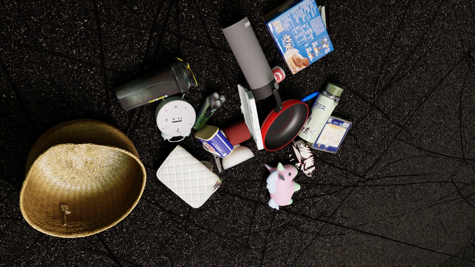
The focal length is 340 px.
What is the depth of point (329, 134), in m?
1.35
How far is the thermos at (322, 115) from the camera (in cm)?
127.6
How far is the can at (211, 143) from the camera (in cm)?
111.8
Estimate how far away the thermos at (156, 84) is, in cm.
98.0
